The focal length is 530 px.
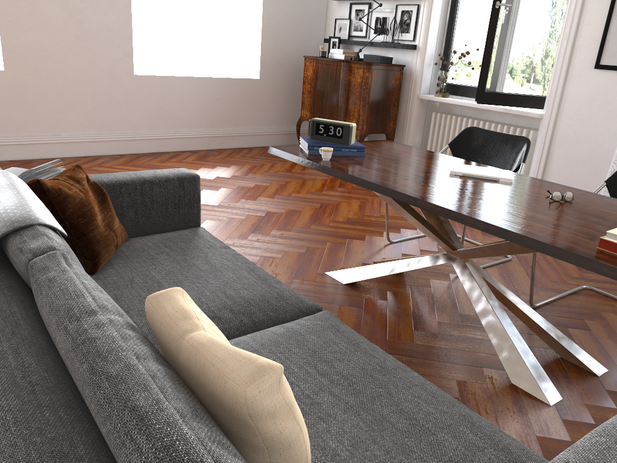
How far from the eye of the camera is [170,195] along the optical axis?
9.21 feet

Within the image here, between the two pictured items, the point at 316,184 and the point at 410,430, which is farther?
the point at 316,184

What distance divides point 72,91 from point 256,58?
2.34 m

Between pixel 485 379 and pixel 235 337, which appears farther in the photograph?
pixel 485 379

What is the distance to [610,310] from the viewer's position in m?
3.19

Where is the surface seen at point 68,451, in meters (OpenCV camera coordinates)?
(-0.42, 0.36, 0.93)

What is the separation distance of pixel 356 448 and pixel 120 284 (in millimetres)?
1239

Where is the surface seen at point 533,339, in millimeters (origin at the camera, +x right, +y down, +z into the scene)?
(1170, 502, 2777)

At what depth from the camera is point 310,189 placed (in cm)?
529

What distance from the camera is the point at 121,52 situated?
578cm

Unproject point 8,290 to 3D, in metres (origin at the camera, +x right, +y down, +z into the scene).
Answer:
(-0.83, 0.13, 1.47)

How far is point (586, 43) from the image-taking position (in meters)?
4.59

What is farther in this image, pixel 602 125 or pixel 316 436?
pixel 602 125

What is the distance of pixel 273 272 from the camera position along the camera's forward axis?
334 centimetres

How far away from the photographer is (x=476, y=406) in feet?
7.24

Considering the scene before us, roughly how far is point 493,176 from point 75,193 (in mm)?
2038

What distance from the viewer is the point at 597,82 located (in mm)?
4565

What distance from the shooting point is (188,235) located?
273 cm

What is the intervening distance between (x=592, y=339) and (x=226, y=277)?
1968 millimetres

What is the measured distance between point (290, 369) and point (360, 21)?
5.93m

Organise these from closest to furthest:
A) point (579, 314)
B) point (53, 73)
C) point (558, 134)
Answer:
point (579, 314) → point (558, 134) → point (53, 73)

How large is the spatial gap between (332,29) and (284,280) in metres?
4.99

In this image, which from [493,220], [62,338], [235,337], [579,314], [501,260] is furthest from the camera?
[501,260]
